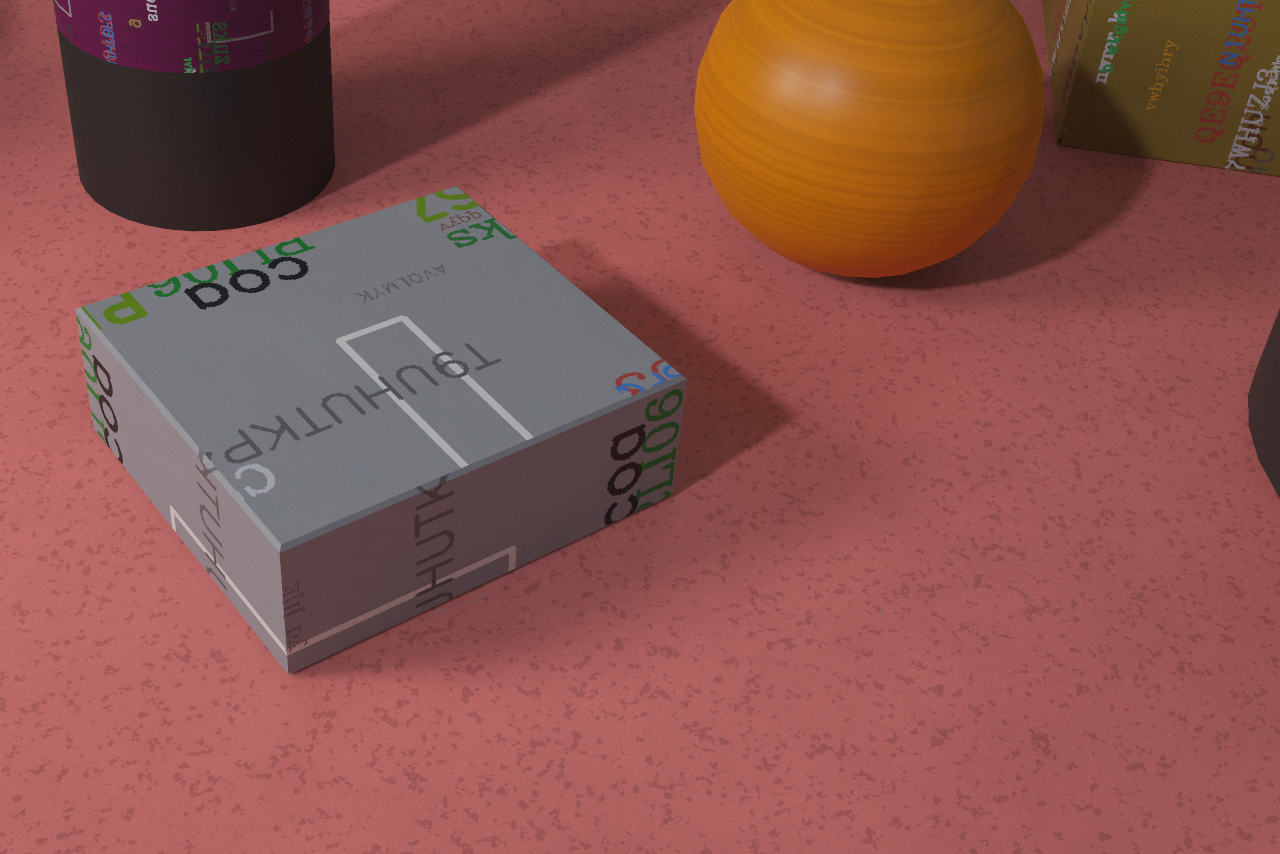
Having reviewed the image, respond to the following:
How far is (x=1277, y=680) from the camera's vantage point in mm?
309

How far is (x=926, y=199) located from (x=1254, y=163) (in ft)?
0.45

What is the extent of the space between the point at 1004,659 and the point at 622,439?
0.259 ft

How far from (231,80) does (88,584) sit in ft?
0.40

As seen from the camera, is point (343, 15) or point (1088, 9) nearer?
point (1088, 9)

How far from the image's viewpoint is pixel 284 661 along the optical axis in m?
0.29

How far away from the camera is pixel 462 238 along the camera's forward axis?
0.34 meters

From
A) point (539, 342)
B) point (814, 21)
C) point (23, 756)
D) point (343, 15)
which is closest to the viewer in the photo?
point (23, 756)

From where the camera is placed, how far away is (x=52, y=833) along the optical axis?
0.26m

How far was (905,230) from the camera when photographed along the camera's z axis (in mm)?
362

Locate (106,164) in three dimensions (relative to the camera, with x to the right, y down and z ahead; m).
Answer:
(-0.119, -0.059, 0.384)

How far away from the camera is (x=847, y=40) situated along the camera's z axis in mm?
349

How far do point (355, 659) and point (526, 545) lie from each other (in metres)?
0.04

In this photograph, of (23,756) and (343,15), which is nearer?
(23,756)

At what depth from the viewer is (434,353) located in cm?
31.3

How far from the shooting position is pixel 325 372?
30.6 centimetres

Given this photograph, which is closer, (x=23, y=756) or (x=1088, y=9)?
(x=23, y=756)

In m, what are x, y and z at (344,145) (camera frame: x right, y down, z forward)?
(-0.073, -0.069, 0.423)

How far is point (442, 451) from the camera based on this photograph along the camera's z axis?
29.2 cm

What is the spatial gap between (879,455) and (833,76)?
7.8 centimetres

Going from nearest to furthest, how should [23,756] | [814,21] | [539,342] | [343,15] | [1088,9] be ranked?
[23,756]
[539,342]
[814,21]
[1088,9]
[343,15]

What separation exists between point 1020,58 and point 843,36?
0.132 feet

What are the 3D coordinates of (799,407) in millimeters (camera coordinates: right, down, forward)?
(33, -4, 358)
